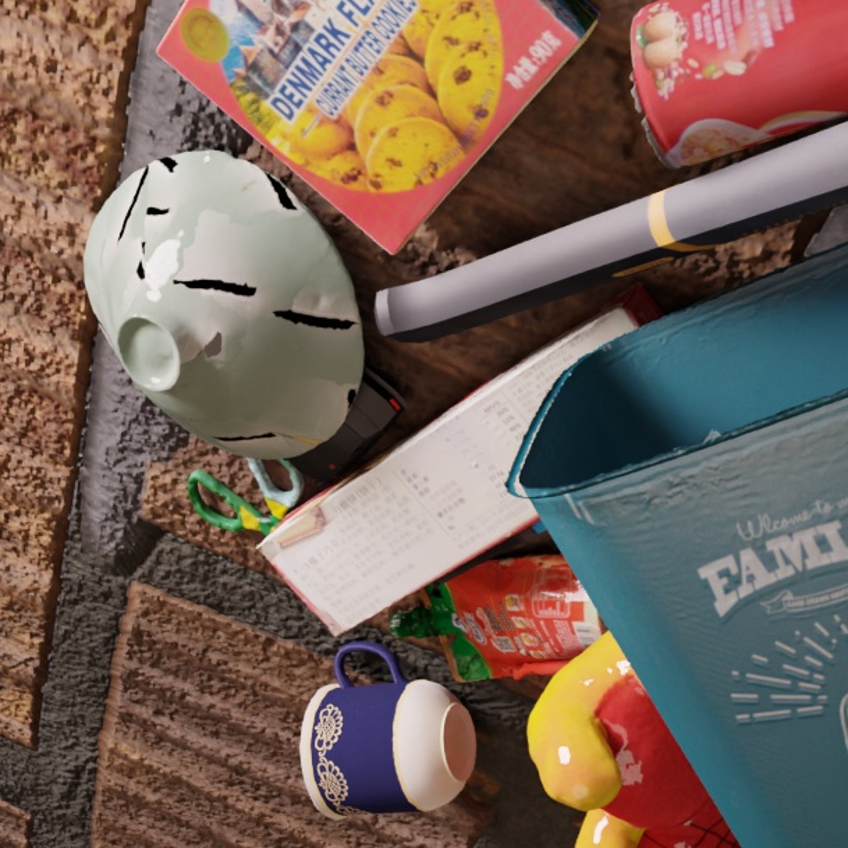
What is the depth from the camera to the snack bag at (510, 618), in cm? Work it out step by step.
Edge pixels: (392, 634), (563, 556)
Physical size across the line of sight ≈ 11.1 cm
Size in pixels = √((563 − 392)² + (634 − 556)²) = 188 px
Focal length ≈ 1280 px
Distance = focal length × physical size / size in pixels = 1280 × 11.1 / 188 = 75.6 cm
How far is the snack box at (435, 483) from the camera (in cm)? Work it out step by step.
Edge pixels: (273, 568), (658, 311)
Physical size across the line of sight ≈ 24.8 cm
Size in pixels = √((658 − 273)² + (568 − 311)²) = 463 px
Distance = focal length × physical size / size in pixels = 1280 × 24.8 / 463 = 68.6 cm
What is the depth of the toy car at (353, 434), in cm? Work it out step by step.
Edge pixels: (389, 382), (306, 483)
Physical size across the line of sight ≈ 7.2 cm
Size in pixels = √((389 − 306)² + (483 − 382)²) = 131 px
Distance = focal length × physical size / size in pixels = 1280 × 7.2 / 131 = 70.4 cm
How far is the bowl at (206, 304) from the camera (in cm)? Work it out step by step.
Edge pixels: (224, 152), (224, 449)
Physical size across the line of sight ≈ 15.2 cm
Size in pixels = 449 − 152 = 297 px
Distance = focal length × physical size / size in pixels = 1280 × 15.2 / 297 = 65.5 cm
